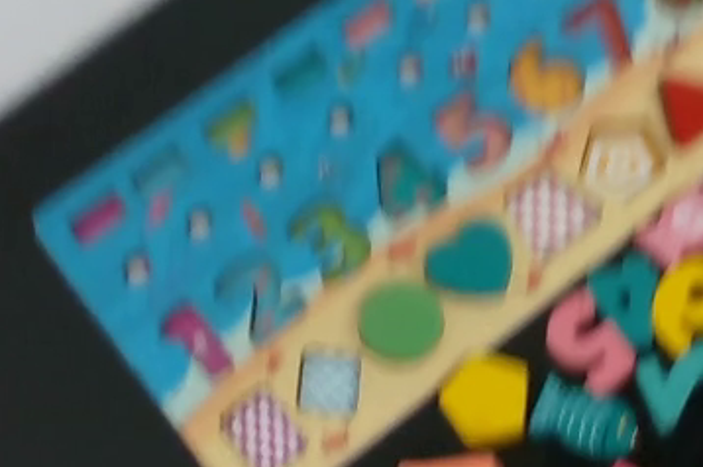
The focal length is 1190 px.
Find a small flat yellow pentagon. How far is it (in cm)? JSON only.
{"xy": [486, 397], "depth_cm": 47.2}
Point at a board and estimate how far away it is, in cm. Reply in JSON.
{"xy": [140, 263], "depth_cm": 51.8}
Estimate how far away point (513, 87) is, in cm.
52.7
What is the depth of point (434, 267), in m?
0.49
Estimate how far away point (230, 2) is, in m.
0.57
